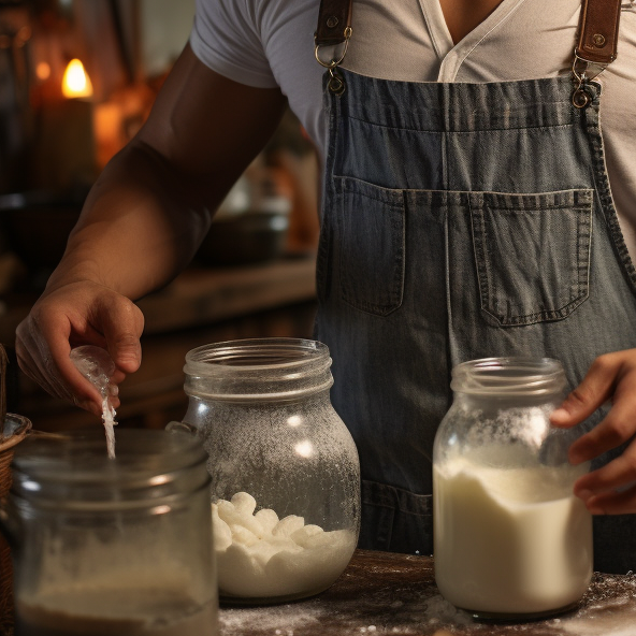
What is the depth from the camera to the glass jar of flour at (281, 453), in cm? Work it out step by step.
Edge pixels: (249, 338), (306, 597)
True span parallel to the image plane ≈ 23.5 cm
Span in pixels = √((306 − 249)² + (597 − 338)²) = 265 px
Focal length ≈ 1440 px
Distance = focal length × true span ÷ span in pixels = 1440 × 23.5 ÷ 265 = 127.7 cm
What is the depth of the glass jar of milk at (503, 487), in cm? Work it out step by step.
Edge pixels: (511, 357), (511, 617)
True span parallel to the image plane ≈ 21.7 cm
Span in pixels = 617 − 357 = 260 px
Distance = focal length × true span ÷ span in pixels = 1440 × 21.7 ÷ 260 = 120.2 cm
